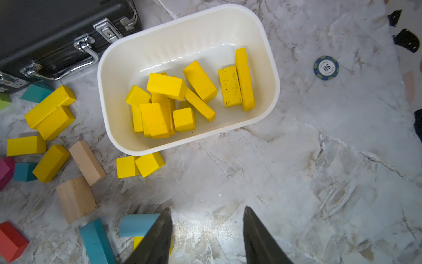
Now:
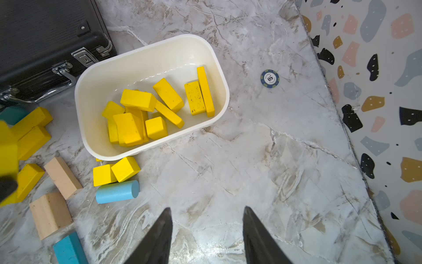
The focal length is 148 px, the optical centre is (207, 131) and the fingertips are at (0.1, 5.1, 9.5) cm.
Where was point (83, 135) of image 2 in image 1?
[106, 122]
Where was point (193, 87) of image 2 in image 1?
[229, 73]
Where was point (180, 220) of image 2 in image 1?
[205, 223]
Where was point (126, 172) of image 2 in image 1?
[151, 168]
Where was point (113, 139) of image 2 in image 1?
[138, 129]
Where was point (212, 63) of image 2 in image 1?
[258, 44]
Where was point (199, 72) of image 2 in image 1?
[238, 55]
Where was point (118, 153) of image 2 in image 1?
[143, 146]
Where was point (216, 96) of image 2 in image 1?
[259, 89]
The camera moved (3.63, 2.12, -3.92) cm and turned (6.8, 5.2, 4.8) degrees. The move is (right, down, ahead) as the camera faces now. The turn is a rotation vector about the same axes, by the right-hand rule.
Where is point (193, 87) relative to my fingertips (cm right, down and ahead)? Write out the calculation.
Same point in image 1: (229, 73)
Lens distortion: small
With the camera's turn undone = (229, 73) rotated by (-6.8, -5.2, -4.8) degrees = (211, 92)
Disparity in x = 211 - 193 = 18 px
Pixels from centre = 211 - 207 = 4 px
Depth = (focal length · move right - pixels from centre · move ahead) / disparity = (148 · 3.63 - 4 · (-3.92)) / 18 = (537.24 - (-15.68)) / 18 = 552.92 / 18 = 30.7 cm
Right of the camera ≈ -3.0 cm
Down from the camera ≈ -8.6 cm
Offset = (right, down, depth) - fingertips = (-3.0, -8.6, 30.7) - (0.1, 5.1, 9.5) = (-3.1, -13.7, 21.2) cm
Is that point where the fingertips would close? no
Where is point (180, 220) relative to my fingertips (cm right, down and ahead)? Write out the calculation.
Same point in image 1: (205, 223)
Lens distortion: small
With the camera's turn undone = (205, 223) rotated by (-6.8, -5.2, -4.8) degrees = (200, 250)
Disparity in y = 250 - 220 = 30 px
Pixels from centre = 250 - 131 = 119 px
Depth = (focal length · move down - pixels from centre · move ahead) / disparity = (148 · 2.12 - 119 · (-3.92)) / 30 = (313.76 - (-466.48)) / 30 = 780.24 / 30 = 26.0 cm
Right of the camera ≈ -4.7 cm
Down from the camera ≈ 14.7 cm
Offset = (right, down, depth) - fingertips = (-4.7, 14.7, 26.0) - (0.1, 5.1, 9.5) = (-4.8, 9.6, 16.5) cm
Is that point where the fingertips would close? no
